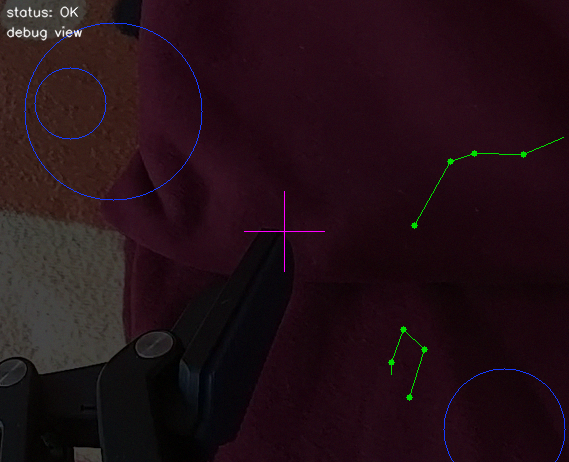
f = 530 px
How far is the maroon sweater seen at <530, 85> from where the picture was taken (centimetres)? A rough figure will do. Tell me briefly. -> 15 centimeters.
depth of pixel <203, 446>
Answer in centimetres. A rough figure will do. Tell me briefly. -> Roughly 8 centimeters.
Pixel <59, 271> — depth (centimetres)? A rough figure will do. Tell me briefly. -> Roughly 17 centimeters.
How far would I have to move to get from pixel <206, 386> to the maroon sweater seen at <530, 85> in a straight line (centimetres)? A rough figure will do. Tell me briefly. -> Roughly 13 centimeters in a straight line.
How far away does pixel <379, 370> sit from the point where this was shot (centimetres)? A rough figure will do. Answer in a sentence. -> It's about 14 centimeters away.
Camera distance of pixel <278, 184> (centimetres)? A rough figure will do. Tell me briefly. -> 15 centimeters, roughly.
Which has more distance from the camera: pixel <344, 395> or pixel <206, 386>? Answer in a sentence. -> It's pixel <344, 395>.
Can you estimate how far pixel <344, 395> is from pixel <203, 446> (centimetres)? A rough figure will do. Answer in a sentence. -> I'd say 7 centimeters.
